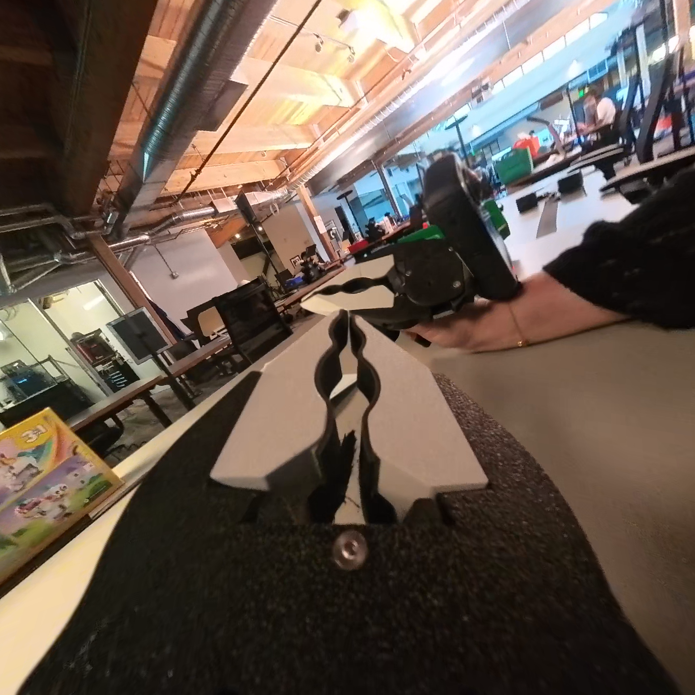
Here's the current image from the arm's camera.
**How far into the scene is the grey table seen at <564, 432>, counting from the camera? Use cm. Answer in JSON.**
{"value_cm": 17.5}

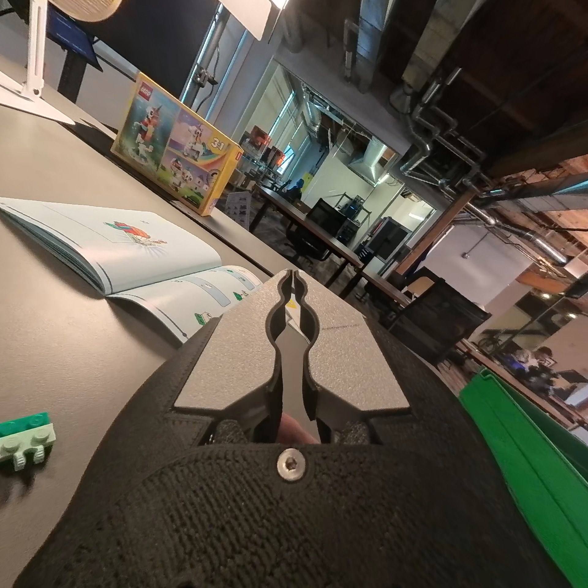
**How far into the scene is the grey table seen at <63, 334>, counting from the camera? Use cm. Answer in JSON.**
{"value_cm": 14.6}

